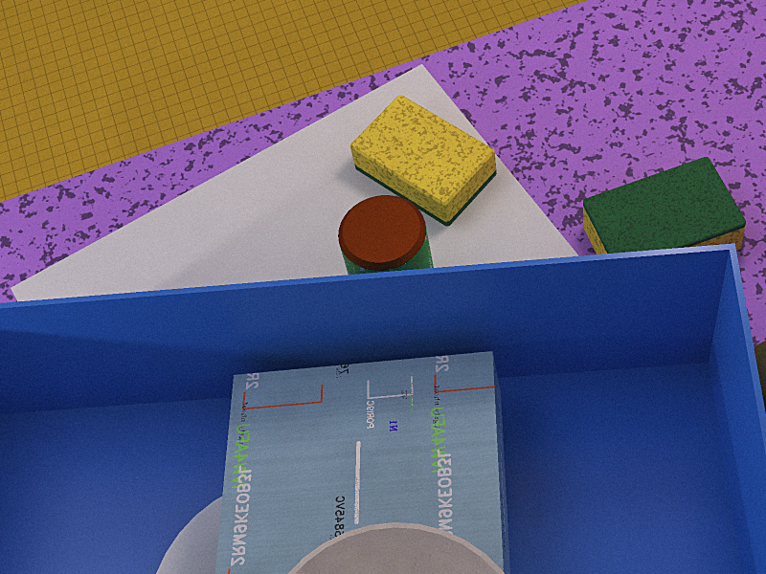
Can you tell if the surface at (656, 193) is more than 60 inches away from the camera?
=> Nope.
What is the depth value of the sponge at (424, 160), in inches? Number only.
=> 44.0
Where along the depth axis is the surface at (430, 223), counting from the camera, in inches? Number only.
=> 44.4
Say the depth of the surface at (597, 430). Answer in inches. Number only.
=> 39.8
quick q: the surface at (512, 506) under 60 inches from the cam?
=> Yep.
